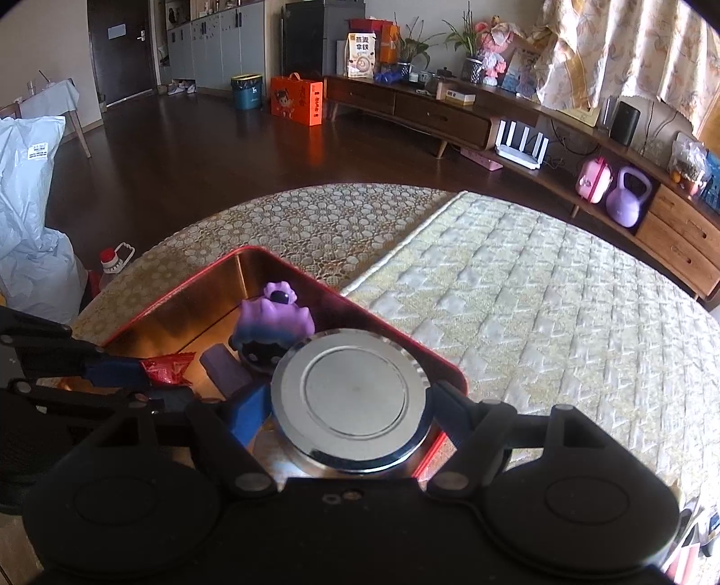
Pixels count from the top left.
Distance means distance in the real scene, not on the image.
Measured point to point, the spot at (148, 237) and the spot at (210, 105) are 217.9 centimeters apart.
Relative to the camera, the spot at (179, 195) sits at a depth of 140.0 centimeters.
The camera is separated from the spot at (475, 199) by 42.1 centimeters.
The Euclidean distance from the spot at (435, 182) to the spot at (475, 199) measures 120.7 centimeters.
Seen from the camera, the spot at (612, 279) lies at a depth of 33.7 centimeters.
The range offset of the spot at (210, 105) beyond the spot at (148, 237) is 137.0 centimeters.
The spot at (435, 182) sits 151.5 centimeters from the camera.
